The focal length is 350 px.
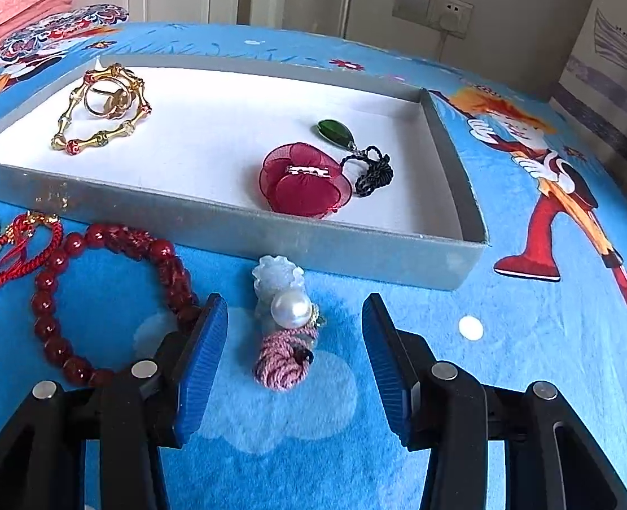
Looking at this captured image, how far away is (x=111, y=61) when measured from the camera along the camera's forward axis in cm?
24.0

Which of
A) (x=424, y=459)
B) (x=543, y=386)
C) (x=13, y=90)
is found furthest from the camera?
(x=13, y=90)

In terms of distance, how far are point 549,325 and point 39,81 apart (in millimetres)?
500

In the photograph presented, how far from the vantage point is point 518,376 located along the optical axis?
0.129m

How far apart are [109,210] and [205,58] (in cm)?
17.5

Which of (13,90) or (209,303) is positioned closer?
(209,303)

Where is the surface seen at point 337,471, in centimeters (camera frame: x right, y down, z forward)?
(0.9, 7.2, 9.9)

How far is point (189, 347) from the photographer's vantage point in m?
0.088

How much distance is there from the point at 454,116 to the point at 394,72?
0.113m

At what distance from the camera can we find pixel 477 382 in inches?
2.90

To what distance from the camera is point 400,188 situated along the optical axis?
7.88 inches

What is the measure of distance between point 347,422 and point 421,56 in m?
0.815

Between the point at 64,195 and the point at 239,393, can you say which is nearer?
the point at 239,393

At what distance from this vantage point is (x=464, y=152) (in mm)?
253

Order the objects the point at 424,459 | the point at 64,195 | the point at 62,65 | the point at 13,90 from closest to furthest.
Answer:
the point at 424,459
the point at 64,195
the point at 13,90
the point at 62,65

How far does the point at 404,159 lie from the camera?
22.1cm

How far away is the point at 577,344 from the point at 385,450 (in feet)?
0.398

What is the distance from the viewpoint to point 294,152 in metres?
0.167

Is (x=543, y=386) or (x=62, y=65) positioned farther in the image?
(x=62, y=65)

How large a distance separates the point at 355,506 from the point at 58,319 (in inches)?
5.22

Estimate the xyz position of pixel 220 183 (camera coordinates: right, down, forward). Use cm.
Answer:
(-5.0, -3.8, 18.1)

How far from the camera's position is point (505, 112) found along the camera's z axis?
1.166 ft

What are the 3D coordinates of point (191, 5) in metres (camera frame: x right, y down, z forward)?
(-0.325, -0.667, 0.720)
